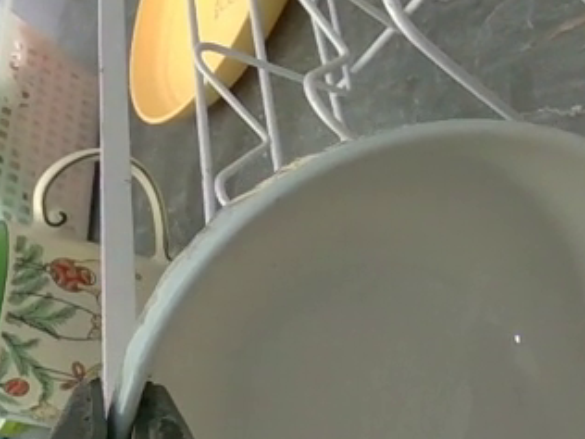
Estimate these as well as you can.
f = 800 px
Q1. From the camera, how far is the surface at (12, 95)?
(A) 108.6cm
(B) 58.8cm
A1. (B) 58.8cm

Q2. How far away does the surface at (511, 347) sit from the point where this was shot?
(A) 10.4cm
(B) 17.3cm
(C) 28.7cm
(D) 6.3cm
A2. (B) 17.3cm

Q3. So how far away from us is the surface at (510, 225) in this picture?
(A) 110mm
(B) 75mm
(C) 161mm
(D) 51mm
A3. (C) 161mm

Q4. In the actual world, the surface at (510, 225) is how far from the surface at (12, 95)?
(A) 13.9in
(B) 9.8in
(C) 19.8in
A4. (C) 19.8in

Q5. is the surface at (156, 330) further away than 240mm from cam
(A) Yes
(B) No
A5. (B) No

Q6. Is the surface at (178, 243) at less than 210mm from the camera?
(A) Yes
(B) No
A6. (B) No

